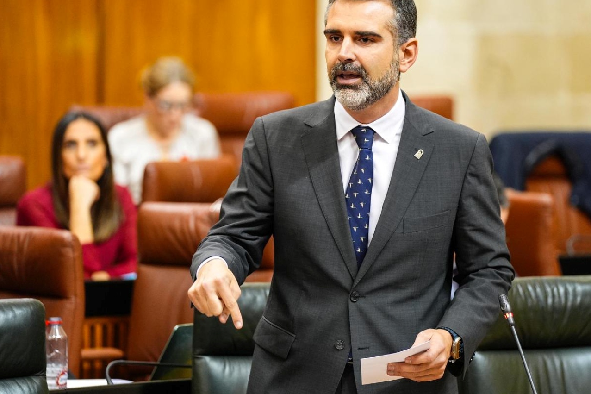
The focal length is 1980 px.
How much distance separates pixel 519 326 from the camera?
16.6 ft

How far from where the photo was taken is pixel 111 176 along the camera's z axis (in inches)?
327

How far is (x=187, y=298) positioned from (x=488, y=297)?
3.27 m

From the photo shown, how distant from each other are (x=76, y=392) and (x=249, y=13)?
27.9 ft

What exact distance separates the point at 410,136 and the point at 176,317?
10.4ft

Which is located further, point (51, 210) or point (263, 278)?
point (51, 210)

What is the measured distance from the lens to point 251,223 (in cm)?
365

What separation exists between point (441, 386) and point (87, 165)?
476 cm

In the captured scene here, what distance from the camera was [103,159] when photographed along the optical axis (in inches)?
330

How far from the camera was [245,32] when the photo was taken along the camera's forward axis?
1311 cm

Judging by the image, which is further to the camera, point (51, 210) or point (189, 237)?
point (51, 210)

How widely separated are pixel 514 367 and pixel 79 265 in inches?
57.7

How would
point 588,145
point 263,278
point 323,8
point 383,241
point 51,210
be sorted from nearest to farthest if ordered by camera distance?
point 383,241
point 263,278
point 51,210
point 588,145
point 323,8

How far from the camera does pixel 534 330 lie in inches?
201

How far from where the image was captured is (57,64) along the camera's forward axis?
1249cm

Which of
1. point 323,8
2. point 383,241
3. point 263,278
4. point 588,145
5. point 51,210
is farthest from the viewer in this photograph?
point 323,8

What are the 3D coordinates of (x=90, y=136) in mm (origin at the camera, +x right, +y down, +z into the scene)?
(-867, -255, 8397)

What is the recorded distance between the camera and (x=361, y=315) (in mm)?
3540

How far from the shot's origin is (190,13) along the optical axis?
12.9m

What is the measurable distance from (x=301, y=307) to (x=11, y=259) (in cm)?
249

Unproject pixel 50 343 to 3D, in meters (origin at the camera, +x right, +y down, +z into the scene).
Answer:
(-0.69, 0.41, 5.60)

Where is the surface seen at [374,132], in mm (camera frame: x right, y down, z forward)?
(148, -122, 3721)
